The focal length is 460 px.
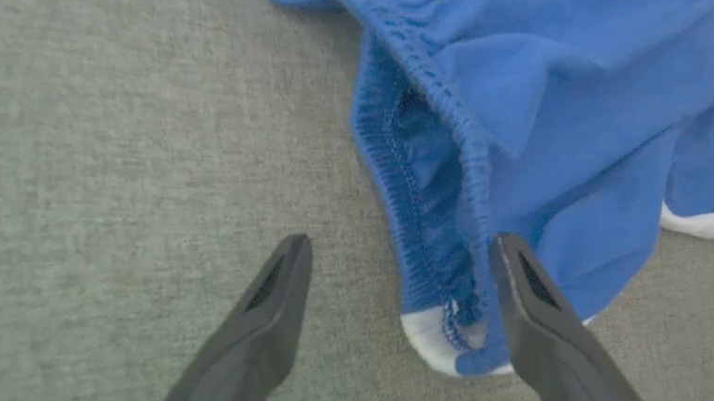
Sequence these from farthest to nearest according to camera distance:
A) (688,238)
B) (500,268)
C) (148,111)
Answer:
1. (688,238)
2. (148,111)
3. (500,268)

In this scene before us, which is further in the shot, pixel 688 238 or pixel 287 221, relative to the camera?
pixel 688 238

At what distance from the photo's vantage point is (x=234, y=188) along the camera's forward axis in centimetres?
12.5

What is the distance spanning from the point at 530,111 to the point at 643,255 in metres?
0.07

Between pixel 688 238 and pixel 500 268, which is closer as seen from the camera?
pixel 500 268

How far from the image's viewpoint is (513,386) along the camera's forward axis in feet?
0.45

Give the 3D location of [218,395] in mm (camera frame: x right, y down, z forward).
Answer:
(-19, 28, 70)

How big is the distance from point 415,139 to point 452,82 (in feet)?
0.08

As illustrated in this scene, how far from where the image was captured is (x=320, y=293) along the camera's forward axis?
4.89 inches

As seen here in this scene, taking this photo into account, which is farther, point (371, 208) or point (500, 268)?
point (371, 208)

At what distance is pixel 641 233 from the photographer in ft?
0.47

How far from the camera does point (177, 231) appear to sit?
0.383 feet

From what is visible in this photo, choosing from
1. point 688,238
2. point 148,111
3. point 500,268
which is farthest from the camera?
point 688,238

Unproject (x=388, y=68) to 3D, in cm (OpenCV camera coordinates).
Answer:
(0.9, -3.6, 12.6)

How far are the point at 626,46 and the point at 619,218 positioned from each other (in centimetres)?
6.2

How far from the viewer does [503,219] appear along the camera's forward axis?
0.13 m

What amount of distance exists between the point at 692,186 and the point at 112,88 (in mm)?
225

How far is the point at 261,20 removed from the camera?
0.481 feet

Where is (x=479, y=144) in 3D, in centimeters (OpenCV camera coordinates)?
(2.9, -1.3, 10.6)

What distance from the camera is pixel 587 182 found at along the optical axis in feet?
0.48

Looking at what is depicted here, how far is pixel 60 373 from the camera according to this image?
102mm

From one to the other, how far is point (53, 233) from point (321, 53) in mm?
87

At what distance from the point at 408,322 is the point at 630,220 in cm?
8.3
